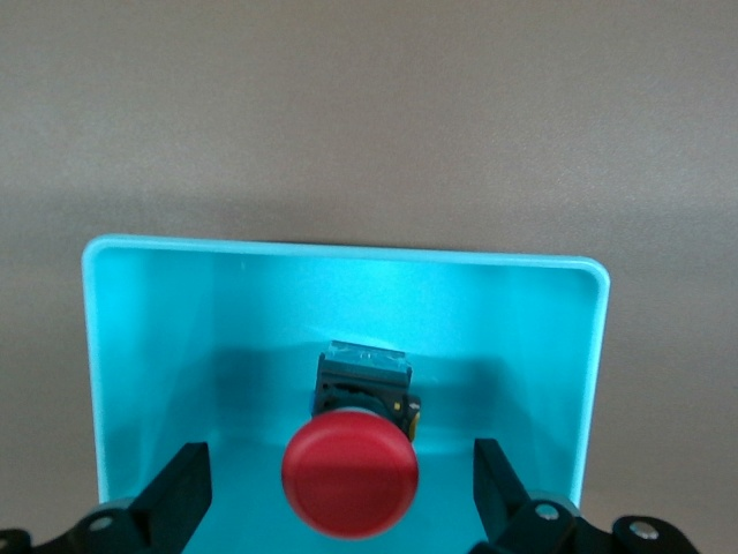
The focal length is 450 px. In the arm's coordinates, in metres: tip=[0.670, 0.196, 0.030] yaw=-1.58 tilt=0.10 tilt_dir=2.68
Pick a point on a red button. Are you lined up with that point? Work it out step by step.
Red button: at (349, 476)
Spot straight below the gripper: (344, 451)
Gap right in the image ≈ 0.006 m
Gap up in the image ≈ 0.014 m, ignoring height (the point only appears below the landing spot because of the viewpoint)
Image right, in the arm's axes = (cos(yaw), sin(yaw)) = (cos(-1.58), sin(-1.58)) = (-0.009, -1.000)
Image up, in the arm's axes = (-sin(yaw), cos(yaw)) = (1.000, -0.009)
Move = gap right * image right + gap up * image up = 0.006 * (-0.009, -1.000) + 0.014 * (1.000, -0.009) = (0.014, -0.006) m
Target = tip + move = (0.670, 0.196) + (0.014, -0.006) = (0.684, 0.190) m
Distance to move = sqrt(0.014^2 + (-0.006)^2) = 0.015 m
Lined up (within 0.02 m)? 0.015 < 0.02, so yes
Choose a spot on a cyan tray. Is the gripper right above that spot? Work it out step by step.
Cyan tray: at (150, 346)
Spot straight below the gripper: (344, 451)
Gap right in the image ≈ -0.064 m
Gap up in the image ≈ 0.042 m
Image right, in the arm's axes = (cos(yaw), sin(yaw)) = (cos(-1.58), sin(-1.58)) = (-0.009, -1.000)
Image up, in the arm's axes = (-sin(yaw), cos(yaw)) = (1.000, -0.009)
Move = gap right * image right + gap up * image up = -0.064 * (-0.009, -1.000) + 0.042 * (1.000, -0.009) = (0.043, 0.064) m
Target = tip + move = (0.670, 0.196) + (0.043, 0.064) = (0.713, 0.260) m
Distance to move = sqrt(0.043^2 + 0.064^2) = 0.077 m
Lined up (within 0.02 m)? 0.077 >= 0.02, so no
